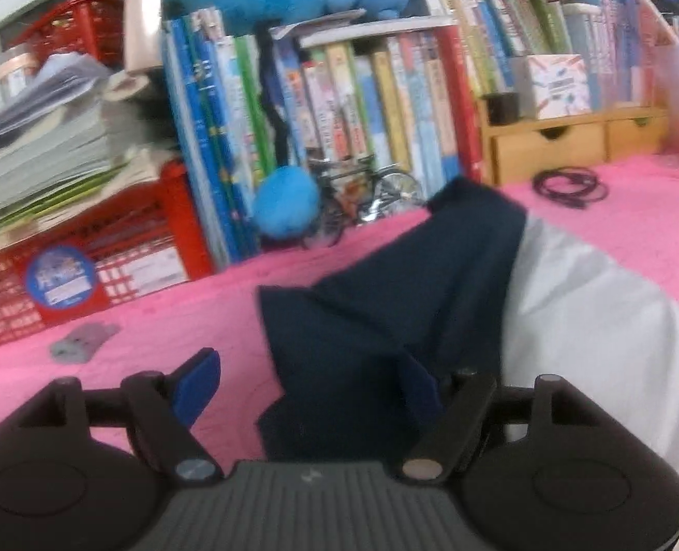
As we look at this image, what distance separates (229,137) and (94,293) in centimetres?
23.3

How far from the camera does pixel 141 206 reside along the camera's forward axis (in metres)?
0.354

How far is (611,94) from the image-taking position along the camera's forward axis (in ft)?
1.590

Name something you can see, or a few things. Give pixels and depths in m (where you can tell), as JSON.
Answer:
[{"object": "black cable", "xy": [567, 184]}, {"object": "pink table cover", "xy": [156, 321], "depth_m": 0.354}]

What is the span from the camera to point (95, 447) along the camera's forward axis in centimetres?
5.8

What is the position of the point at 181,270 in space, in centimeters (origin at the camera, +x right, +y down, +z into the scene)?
(-16.9, -0.5, 39.4)

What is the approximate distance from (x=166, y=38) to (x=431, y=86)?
1.045 feet

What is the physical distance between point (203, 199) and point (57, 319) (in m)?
0.237

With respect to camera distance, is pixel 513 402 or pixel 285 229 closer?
pixel 513 402

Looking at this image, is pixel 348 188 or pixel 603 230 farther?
pixel 348 188

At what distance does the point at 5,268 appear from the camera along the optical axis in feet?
1.075

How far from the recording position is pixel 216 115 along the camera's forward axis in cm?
35.8

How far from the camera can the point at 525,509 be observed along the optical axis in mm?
49

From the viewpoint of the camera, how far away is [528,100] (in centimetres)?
46.3

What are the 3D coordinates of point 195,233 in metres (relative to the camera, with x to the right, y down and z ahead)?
(-0.149, -0.044, 0.384)

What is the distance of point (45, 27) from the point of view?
256 mm

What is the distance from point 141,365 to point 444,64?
1.561 feet

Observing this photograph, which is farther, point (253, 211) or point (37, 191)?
point (253, 211)
